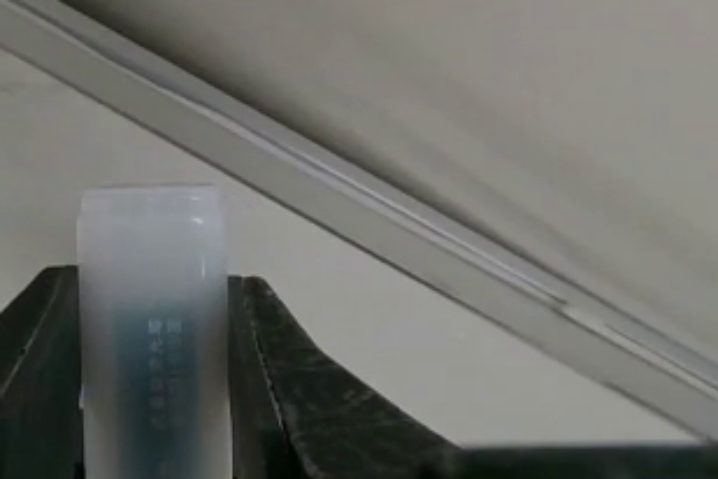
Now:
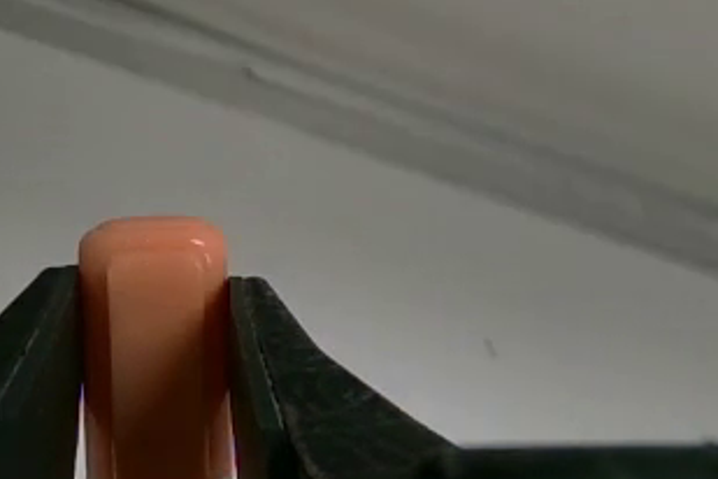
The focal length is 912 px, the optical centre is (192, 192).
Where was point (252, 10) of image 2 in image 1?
[578, 251]
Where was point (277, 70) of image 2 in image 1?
[588, 311]
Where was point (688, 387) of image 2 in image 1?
out of view
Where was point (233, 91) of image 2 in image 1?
[543, 330]
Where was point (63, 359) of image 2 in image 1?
on the gripper
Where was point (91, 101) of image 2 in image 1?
[404, 321]
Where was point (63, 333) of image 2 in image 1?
on the gripper
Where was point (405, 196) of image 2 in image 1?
out of view
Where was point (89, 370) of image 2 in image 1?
moved
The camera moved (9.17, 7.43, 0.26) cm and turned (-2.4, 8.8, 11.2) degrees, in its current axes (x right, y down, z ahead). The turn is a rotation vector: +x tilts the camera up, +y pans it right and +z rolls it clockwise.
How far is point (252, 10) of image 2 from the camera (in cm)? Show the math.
Match in image 1: (578, 251)
Lens distortion: small
Corrected for the turn = (578, 251) rotated by (2.4, -8.8, -11.2) degrees = (423, 152)
Disparity in x = 423 - 252 = 171 px
Pixels from centre = 423 - 192 = 231 px
Depth = (focal length × move right - pixels from centre × move ahead) / disparity = (912 × 9.17 - 231 × 0.26) / 171 = (8363.04 - 60.06) / 171 = 8302.98 / 171 = 48.6 cm
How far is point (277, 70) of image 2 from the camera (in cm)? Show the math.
Match in image 1: (588, 311)
Lens distortion: small
Corrected for the turn = (588, 311) rotated by (2.4, -8.8, -11.2) degrees = (441, 206)
Disparity in x = 441 - 277 = 164 px
Pixels from centre = 441 - 192 = 249 px
Depth = (focal length × move right - pixels from centre × move ahead) / disparity = (912 × 9.17 - 249 × 0.26) / 164 = (8363.04 - 64.74) / 164 = 8298.3 / 164 = 50.6 cm
